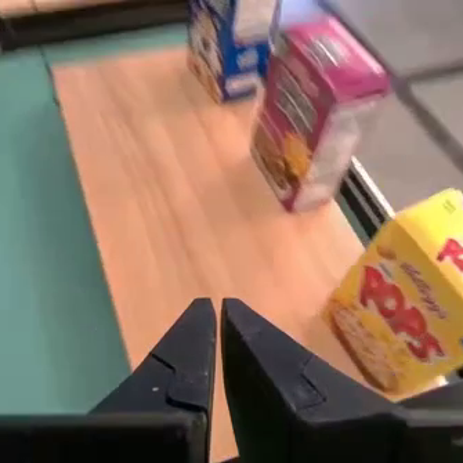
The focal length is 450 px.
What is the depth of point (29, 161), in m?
0.431
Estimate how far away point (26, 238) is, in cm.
38.6
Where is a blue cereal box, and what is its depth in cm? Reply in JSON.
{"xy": [230, 22], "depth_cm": 35.0}
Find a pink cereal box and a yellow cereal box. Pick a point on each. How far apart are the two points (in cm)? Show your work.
Pink cereal box: at (328, 84), depth ≈ 26.1 cm
Yellow cereal box: at (441, 292), depth ≈ 19.9 cm
Difference across the image ≈ 11.9 cm
Depth difference = 26.1 - 19.9 = 6.2 cm
Total distance = √(difference across the image² + depth difference²) = √(11.9² + 6.2²) = 13.4 cm
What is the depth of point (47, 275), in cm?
36.9
